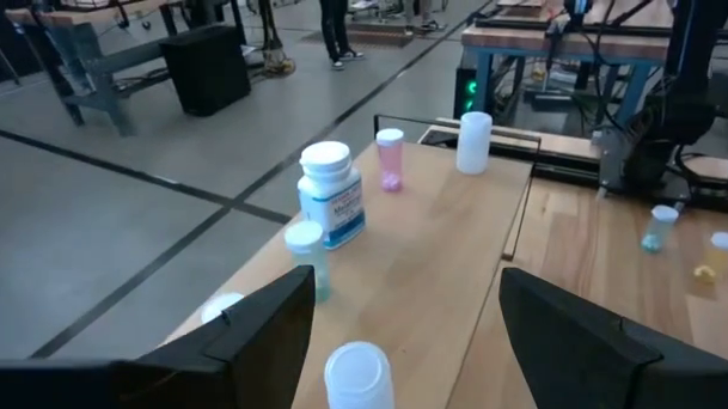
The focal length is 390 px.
From the fingertips, the distance to the white cap seen at column 304, row 233 comes to 7in.
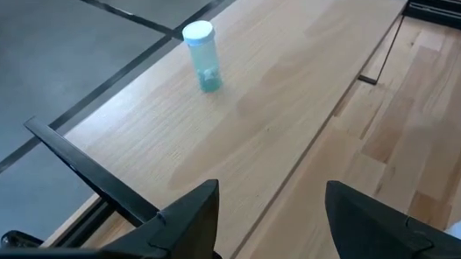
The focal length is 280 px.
From the fingertips, the distance to the white cap seen at column 198, row 32 comes to 7in.
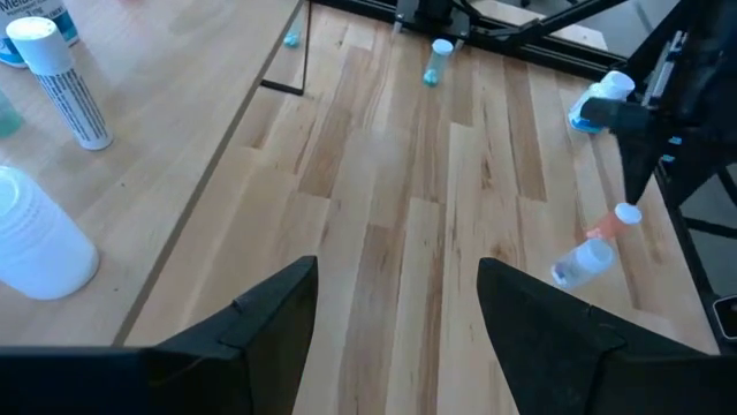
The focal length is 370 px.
From the fingertips, the distance to the small white bottle seen at column 35, row 35 comes to 8in.
